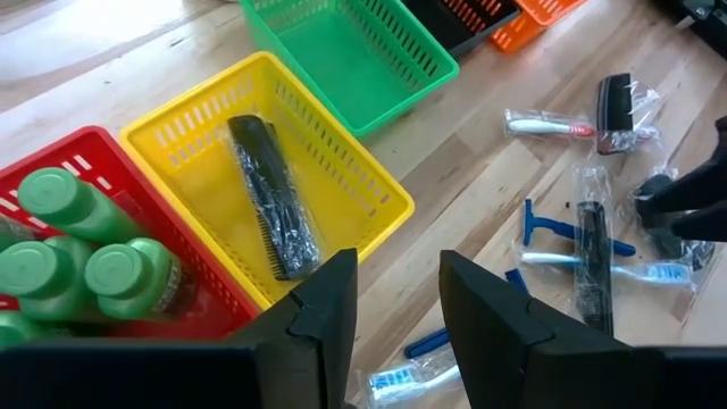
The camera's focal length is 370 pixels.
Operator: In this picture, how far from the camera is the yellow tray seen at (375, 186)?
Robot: 0.259 metres
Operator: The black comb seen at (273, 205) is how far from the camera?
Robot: 0.264 metres
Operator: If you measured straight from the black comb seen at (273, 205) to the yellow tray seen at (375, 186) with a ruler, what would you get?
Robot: 0.074 metres
